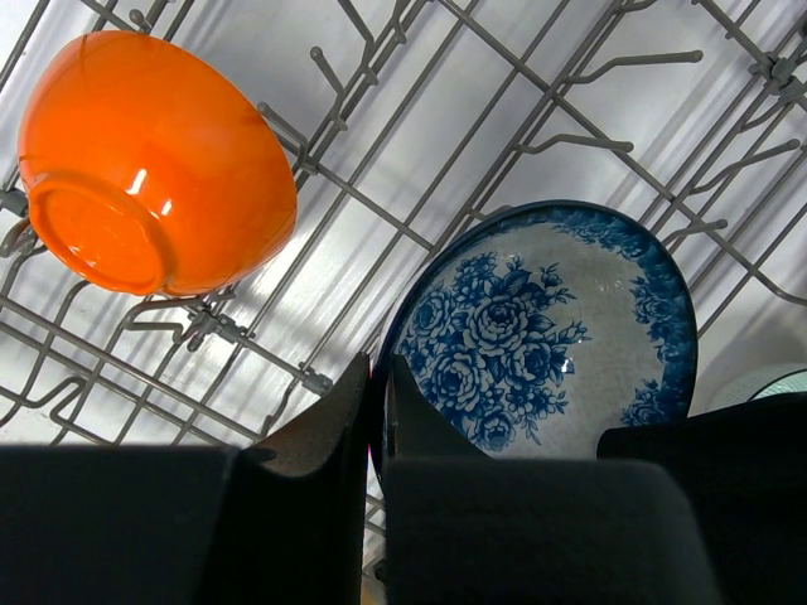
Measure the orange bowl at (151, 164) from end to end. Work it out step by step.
Real size ≈ 10.3 cm
Edge pixels: (73, 271), (226, 80)
Size in pixels = √((226 − 73)² + (271 − 80)²) = 245 px
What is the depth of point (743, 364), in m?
0.36
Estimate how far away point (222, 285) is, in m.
0.23
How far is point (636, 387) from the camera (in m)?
0.18
